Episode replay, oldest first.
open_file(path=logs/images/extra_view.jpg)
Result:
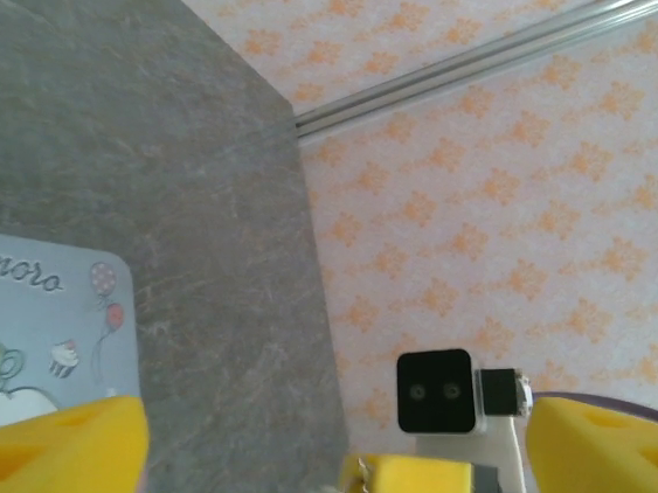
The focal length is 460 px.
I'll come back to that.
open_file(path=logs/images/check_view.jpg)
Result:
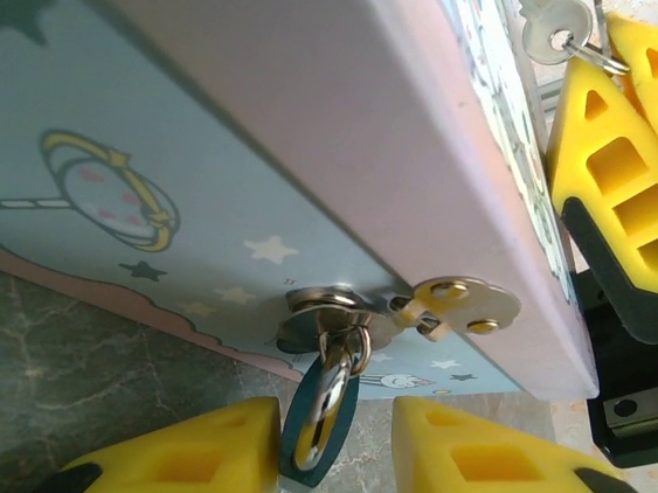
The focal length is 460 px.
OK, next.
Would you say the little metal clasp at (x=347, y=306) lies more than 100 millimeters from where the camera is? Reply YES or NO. NO.
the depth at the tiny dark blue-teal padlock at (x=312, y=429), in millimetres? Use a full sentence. The tiny dark blue-teal padlock at (x=312, y=429) is at a depth of 79 millimeters.
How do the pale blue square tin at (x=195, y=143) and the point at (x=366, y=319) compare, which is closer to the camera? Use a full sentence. Depth-wise, of the pale blue square tin at (x=195, y=143) and the point at (x=366, y=319), the nearer is the pale blue square tin at (x=195, y=143).
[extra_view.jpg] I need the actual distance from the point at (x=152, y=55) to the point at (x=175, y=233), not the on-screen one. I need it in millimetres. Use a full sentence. The point at (x=175, y=233) lies at a distance from the point at (x=152, y=55) of about 178 millimeters.
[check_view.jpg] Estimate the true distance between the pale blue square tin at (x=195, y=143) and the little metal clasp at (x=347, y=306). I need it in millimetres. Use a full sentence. As the crow flies, the pale blue square tin at (x=195, y=143) to the little metal clasp at (x=347, y=306) is 39 millimeters.
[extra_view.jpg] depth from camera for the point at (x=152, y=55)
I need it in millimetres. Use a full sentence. From the lens, the point at (x=152, y=55) is about 440 millimeters away.
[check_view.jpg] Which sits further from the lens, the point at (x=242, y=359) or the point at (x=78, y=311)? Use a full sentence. Of the point at (x=78, y=311) and the point at (x=242, y=359), the one farther from the camera is the point at (x=242, y=359).
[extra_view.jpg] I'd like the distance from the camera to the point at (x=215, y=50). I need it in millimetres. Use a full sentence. The range from the camera to the point at (x=215, y=50) is 563 millimeters.
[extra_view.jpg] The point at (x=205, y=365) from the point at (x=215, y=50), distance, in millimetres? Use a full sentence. The actual distance between the point at (x=205, y=365) and the point at (x=215, y=50) is close to 382 millimeters.
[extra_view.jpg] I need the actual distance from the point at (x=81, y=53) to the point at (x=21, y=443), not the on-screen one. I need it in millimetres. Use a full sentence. distance from the point at (x=81, y=53) to the point at (x=21, y=443) is roughly 366 millimeters
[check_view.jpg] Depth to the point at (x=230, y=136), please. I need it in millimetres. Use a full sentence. In camera coordinates, the point at (x=230, y=136) has a depth of 47 millimeters.
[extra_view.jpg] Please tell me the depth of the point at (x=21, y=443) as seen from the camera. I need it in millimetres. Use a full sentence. In camera coordinates, the point at (x=21, y=443) has a depth of 71 millimeters.
